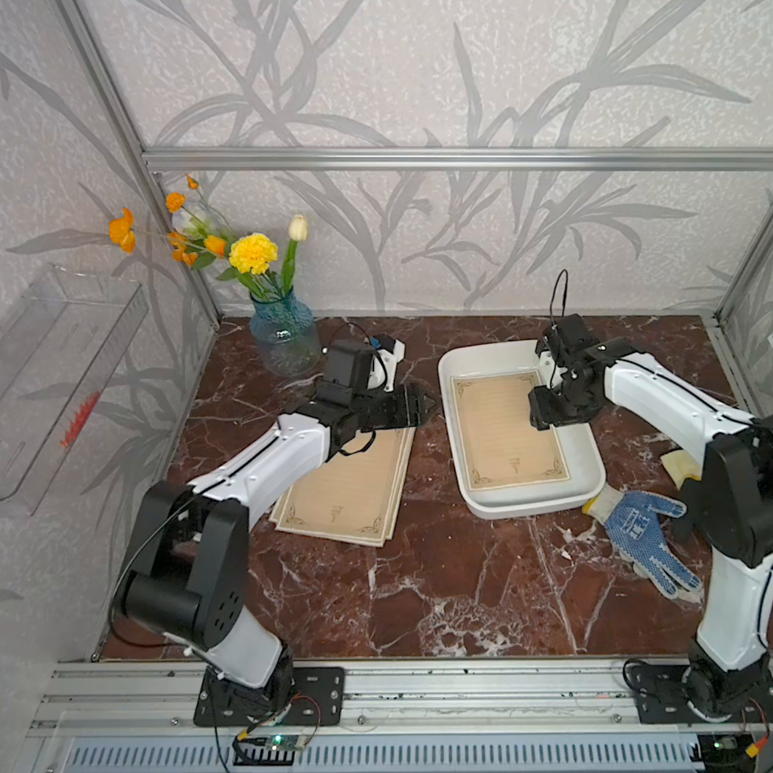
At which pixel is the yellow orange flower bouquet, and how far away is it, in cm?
(196, 231), 101.7 cm
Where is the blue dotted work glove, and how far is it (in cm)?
(633, 519), 91.7 cm
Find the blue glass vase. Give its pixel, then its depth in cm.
(283, 331), 103.8 cm
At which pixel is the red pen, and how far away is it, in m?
(83, 410), 0.679 m
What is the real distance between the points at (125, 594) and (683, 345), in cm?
110.6
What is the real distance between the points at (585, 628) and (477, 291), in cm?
71.6
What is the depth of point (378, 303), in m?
1.258
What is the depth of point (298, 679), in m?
0.760
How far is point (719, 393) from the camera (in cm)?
110.1
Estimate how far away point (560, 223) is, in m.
1.097
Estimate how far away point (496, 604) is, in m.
0.832
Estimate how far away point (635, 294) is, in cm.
125.0
